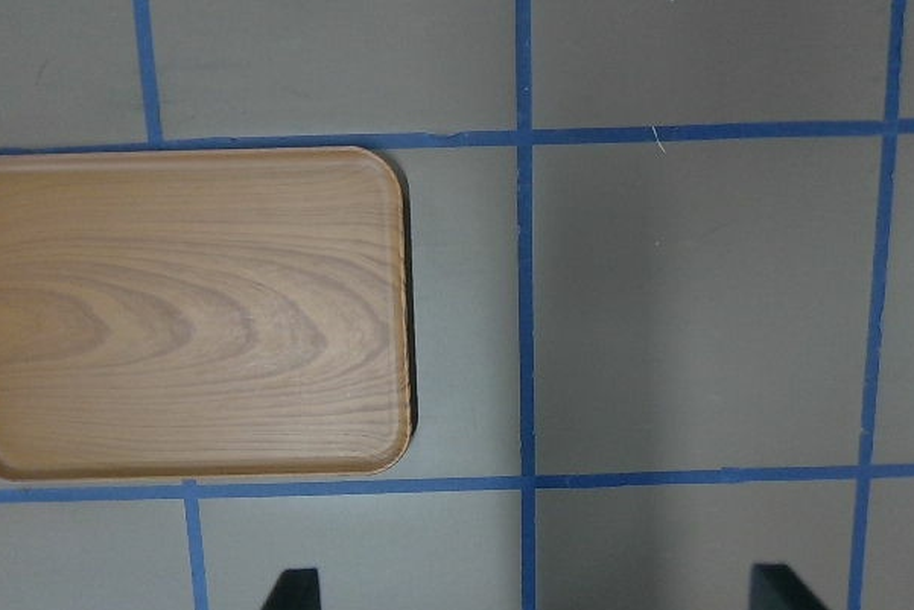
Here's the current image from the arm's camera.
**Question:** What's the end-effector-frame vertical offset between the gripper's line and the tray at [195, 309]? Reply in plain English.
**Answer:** The up/down move of the end effector in its own frame that lines it up with the tray at [195, 309] is 3.6 centimetres up.

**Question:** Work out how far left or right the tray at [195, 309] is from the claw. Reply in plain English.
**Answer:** The lateral move that lines the hand up with the tray at [195, 309] is 20.5 centimetres left.

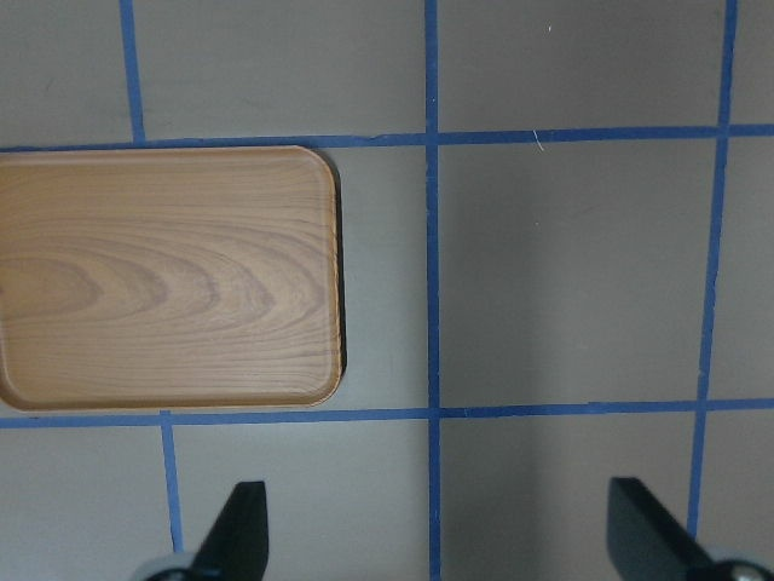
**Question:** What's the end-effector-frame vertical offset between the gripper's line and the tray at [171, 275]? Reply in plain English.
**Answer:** The up/down move of the end effector in its own frame that lines it up with the tray at [171, 275] is 3.6 centimetres up.

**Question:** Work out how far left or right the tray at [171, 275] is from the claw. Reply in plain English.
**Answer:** The lateral move that lines the hand up with the tray at [171, 275] is 20.3 centimetres left.

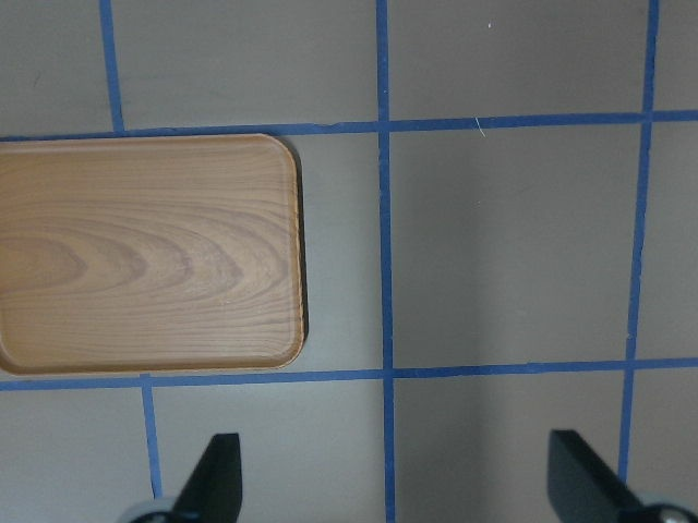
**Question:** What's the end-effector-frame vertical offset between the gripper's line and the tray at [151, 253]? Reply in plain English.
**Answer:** The up/down move of the end effector in its own frame that lines it up with the tray at [151, 253] is 3.1 centimetres up.

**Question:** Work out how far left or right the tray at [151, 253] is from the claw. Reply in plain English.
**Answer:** The lateral move that lines the hand up with the tray at [151, 253] is 20.5 centimetres left.

